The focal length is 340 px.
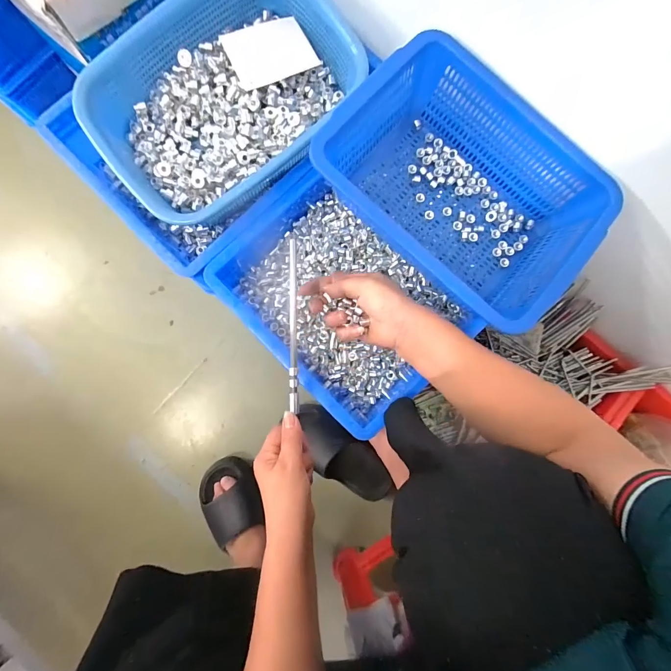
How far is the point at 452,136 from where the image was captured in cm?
46.8

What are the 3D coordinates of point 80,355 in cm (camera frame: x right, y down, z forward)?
(-61.3, 4.8, 82.3)

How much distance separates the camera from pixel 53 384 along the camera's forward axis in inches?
32.13

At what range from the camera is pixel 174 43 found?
472 mm

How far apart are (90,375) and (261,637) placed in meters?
0.730

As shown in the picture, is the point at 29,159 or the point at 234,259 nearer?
the point at 234,259

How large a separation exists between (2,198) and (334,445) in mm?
1071

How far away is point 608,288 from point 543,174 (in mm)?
251

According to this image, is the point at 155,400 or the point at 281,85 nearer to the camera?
the point at 281,85

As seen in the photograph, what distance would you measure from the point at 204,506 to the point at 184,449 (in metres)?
0.133

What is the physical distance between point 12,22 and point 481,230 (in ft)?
2.559

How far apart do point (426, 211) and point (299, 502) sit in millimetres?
394

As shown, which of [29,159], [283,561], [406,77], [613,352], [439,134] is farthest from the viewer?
[29,159]

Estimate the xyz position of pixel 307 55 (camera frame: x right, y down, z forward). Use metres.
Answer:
(-0.038, -0.385, 0.470)

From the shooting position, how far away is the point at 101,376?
802 millimetres

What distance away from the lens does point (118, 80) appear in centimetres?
46.2

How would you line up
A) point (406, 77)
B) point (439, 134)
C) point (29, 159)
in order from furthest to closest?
point (29, 159) → point (439, 134) → point (406, 77)

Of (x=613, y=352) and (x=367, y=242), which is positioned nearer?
(x=367, y=242)

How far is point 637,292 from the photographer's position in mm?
523

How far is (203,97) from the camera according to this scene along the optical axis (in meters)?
0.472

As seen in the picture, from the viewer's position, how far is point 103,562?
2.219ft

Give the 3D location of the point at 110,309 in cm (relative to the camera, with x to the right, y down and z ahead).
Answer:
(-53.7, -6.2, 81.9)

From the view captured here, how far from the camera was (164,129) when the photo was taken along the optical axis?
49.1 centimetres
